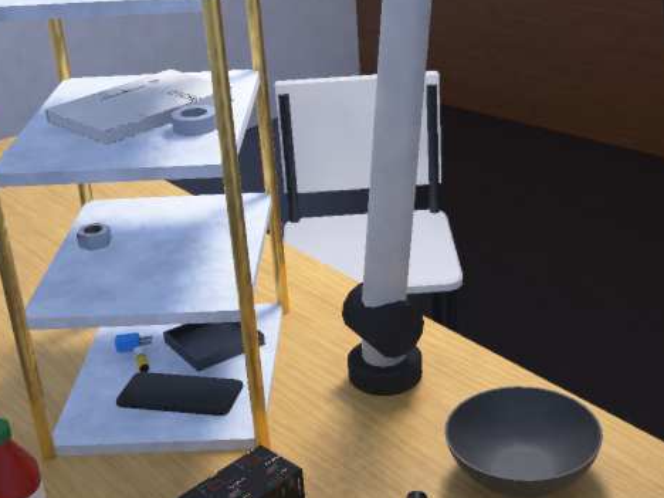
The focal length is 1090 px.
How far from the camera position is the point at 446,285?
2.599 meters

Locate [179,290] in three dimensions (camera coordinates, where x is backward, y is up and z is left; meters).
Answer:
(-1.324, -0.050, 0.184)

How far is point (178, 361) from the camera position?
5.005ft

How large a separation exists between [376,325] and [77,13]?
1.758 ft

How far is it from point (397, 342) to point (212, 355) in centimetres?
26.5

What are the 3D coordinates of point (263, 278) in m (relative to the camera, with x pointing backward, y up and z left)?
(-1.758, -0.048, 0.111)

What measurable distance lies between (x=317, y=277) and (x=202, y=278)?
1.399ft

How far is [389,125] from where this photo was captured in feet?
4.301

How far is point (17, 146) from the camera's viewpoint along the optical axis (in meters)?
1.276

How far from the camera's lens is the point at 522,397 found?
1.334 meters

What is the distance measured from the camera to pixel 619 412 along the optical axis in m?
2.851

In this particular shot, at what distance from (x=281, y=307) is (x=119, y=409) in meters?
0.315

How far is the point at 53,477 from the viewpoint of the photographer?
1.338 m

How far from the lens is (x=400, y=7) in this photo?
4.118 ft

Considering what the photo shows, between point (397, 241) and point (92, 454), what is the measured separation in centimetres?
46.4

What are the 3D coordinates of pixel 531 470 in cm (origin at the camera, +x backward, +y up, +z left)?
(-127.8, -26.0, -23.4)

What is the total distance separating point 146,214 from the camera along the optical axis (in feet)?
5.010
